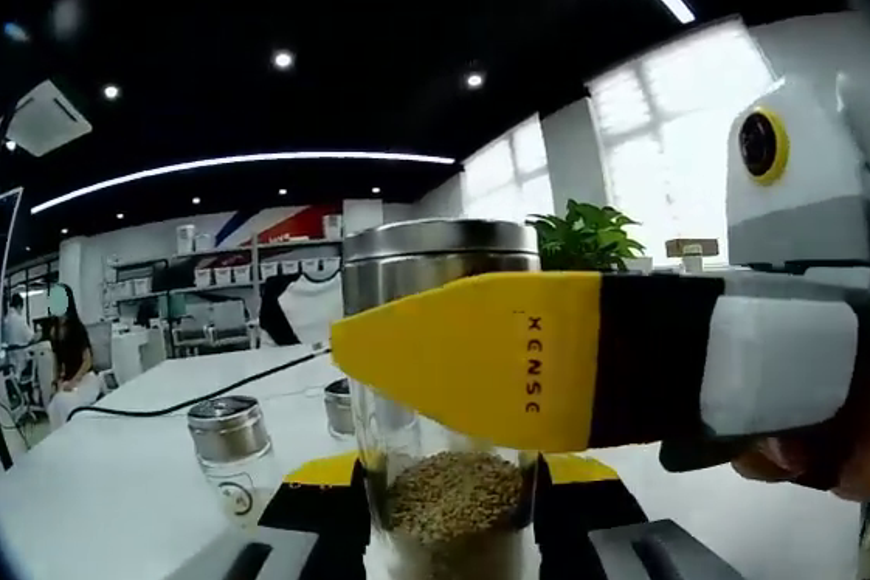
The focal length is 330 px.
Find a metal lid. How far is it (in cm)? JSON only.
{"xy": [414, 236], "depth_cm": 7.2}
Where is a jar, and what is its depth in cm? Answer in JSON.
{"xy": [448, 492], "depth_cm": 7.7}
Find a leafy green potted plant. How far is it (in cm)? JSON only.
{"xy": [590, 239], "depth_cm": 78.2}
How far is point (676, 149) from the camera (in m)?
1.70
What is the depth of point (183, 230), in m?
3.43
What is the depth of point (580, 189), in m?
2.55
